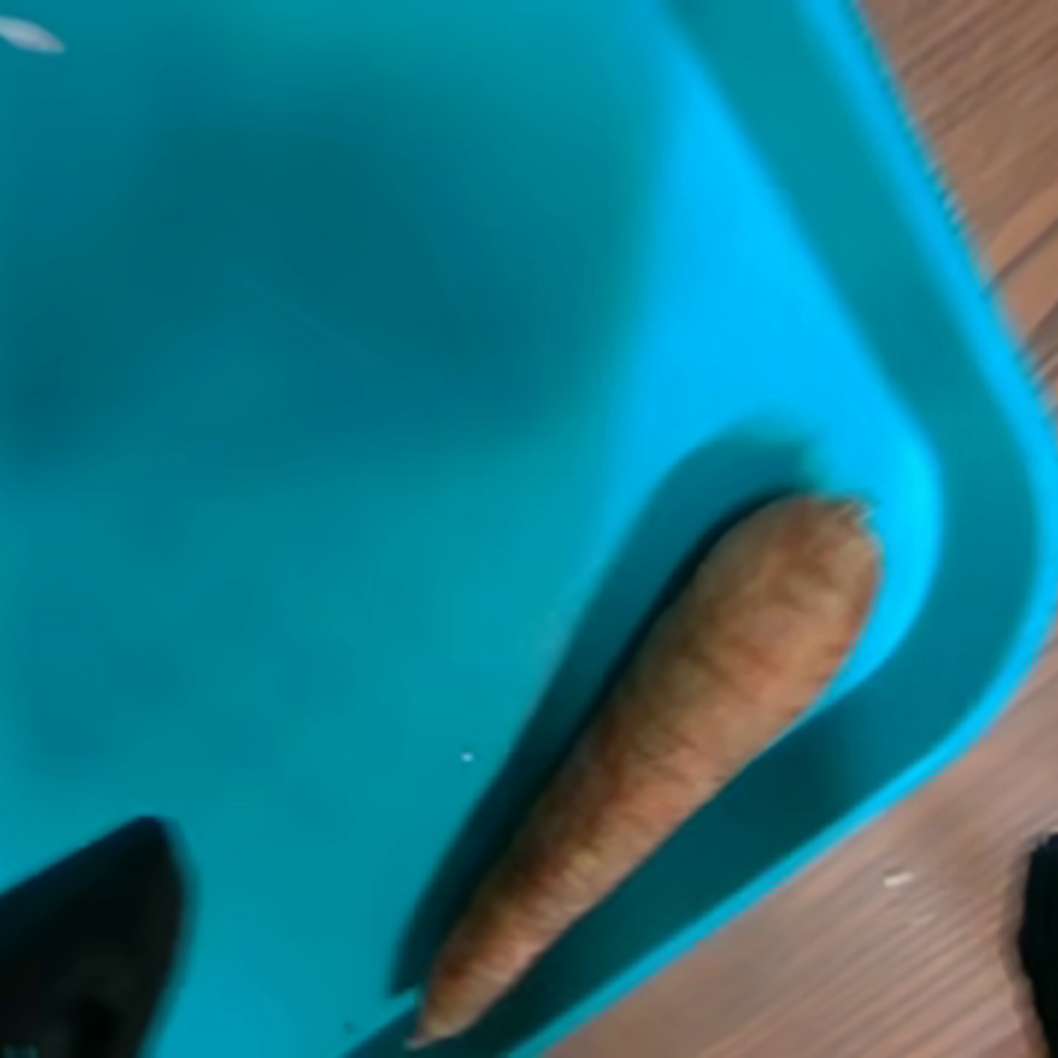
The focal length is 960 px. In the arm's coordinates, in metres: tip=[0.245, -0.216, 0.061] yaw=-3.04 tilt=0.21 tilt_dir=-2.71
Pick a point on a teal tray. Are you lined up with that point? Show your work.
Teal tray: at (260, 336)
Spot straight below the gripper: (520, 581)
Gap right in the picture ≈ -0.036 m
Gap up in the picture ≈ 0.041 m
Picture right, in the arm's axes = (cos(yaw), sin(yaw)) = (cos(-3.04), sin(-3.04)) = (-0.995, -0.101)
Picture up, in the arm's axes = (-sin(yaw), cos(yaw)) = (0.101, -0.995)
Move = gap right × picture right + gap up × picture up = -0.036 × (-0.995, -0.101) + 0.041 × (0.101, -0.995) = (0.040, -0.037) m
Target = tip + move = (0.245, -0.216) + (0.040, -0.037) = (0.285, -0.253) m
Distance to move = √(0.040² + (-0.037)²) = 0.054 m
Lined up (within 0.02 m)? 0.054 ≥ 0.02, so no
